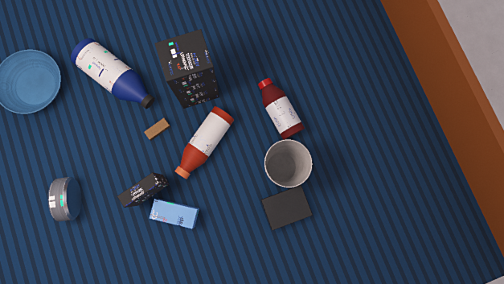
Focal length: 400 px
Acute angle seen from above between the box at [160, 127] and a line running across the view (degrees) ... 37
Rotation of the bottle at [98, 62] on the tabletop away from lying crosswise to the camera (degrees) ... 37
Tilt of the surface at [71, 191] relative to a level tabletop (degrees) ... 90
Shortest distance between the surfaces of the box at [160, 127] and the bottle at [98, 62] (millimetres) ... 36
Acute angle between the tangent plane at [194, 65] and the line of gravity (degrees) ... 90
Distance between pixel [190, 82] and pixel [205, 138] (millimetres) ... 152
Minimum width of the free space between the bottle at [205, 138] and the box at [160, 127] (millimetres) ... 58
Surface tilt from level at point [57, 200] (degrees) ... 4
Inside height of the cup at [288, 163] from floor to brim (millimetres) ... 119
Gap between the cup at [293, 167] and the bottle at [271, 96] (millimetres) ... 21
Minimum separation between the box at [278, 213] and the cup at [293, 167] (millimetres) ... 15
